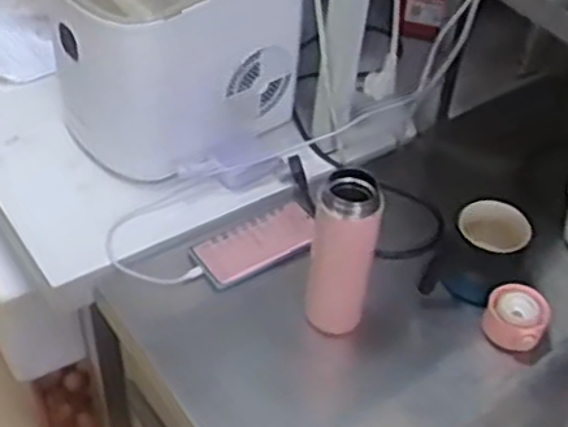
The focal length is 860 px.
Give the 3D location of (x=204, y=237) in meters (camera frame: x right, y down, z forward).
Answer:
(-0.097, 0.029, 1.048)

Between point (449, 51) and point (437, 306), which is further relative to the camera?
point (449, 51)

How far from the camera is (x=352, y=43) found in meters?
1.089

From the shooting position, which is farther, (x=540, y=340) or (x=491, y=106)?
(x=491, y=106)

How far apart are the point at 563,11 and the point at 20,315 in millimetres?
795

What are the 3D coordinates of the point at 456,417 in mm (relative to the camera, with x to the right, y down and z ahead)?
(177, 209, 882)

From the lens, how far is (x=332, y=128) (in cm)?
115.3

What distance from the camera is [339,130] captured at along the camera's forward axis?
1.148 m

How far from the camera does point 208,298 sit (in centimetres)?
98.8

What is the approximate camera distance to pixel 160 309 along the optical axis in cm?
97.4

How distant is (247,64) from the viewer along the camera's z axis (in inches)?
42.30

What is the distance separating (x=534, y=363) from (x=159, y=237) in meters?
0.460

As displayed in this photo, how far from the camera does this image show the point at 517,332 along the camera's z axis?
92.0 cm

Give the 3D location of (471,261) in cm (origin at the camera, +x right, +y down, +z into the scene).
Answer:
(21.5, 5.5, 99.2)

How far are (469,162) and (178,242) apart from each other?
41.5 centimetres

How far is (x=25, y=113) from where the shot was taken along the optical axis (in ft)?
3.868

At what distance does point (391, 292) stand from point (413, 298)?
0.026m

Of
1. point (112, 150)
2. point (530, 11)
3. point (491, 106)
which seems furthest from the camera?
point (491, 106)

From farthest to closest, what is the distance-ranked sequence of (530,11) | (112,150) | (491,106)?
1. (491,106)
2. (112,150)
3. (530,11)

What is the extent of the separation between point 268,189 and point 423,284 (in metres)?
0.242

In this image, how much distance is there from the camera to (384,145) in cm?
119.6

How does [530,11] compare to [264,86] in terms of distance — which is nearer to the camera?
[530,11]

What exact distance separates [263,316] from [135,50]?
337 mm
